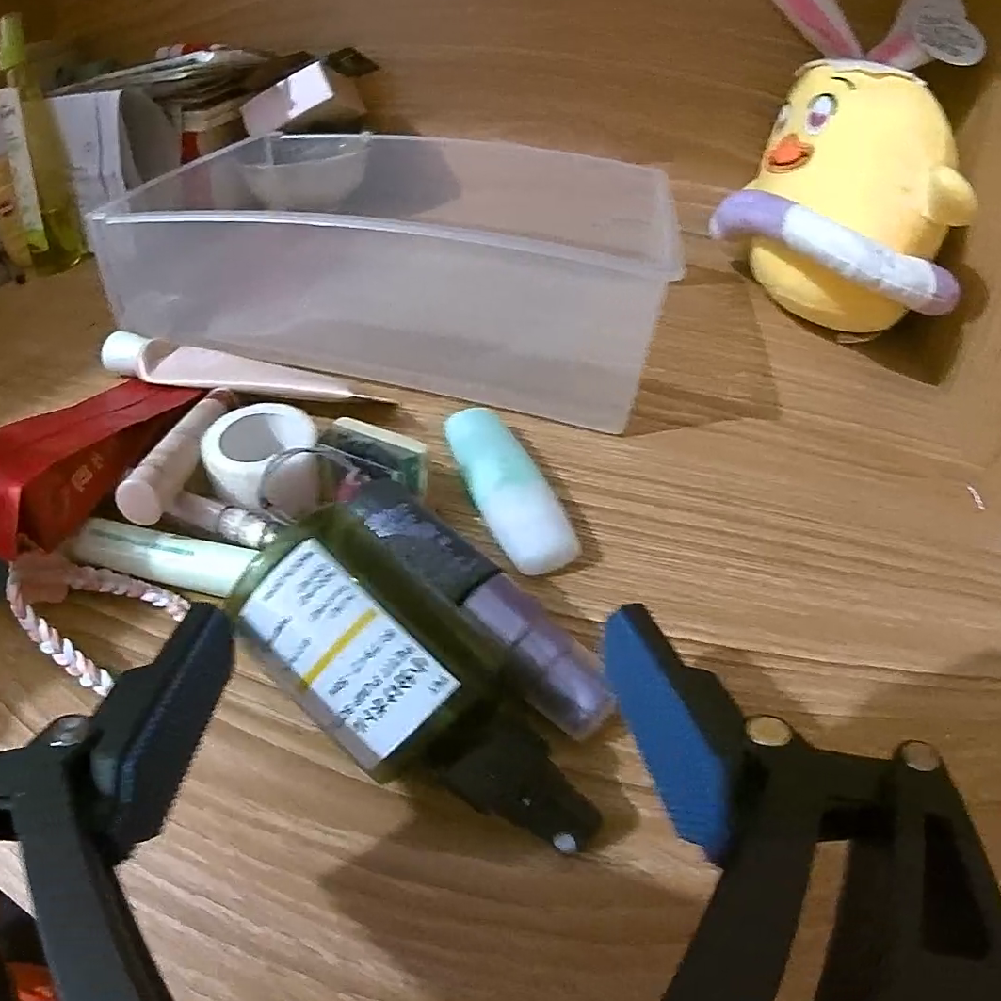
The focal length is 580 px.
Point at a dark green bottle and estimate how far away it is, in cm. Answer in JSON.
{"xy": [369, 650], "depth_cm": 10.7}
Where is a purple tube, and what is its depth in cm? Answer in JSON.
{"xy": [548, 650], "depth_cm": 13.4}
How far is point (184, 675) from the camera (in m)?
0.083
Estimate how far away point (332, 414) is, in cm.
23.6
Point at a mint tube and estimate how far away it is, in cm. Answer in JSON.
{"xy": [510, 499], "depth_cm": 17.9}
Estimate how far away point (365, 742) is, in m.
0.103
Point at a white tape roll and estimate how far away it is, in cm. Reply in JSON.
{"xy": [256, 443], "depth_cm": 19.3}
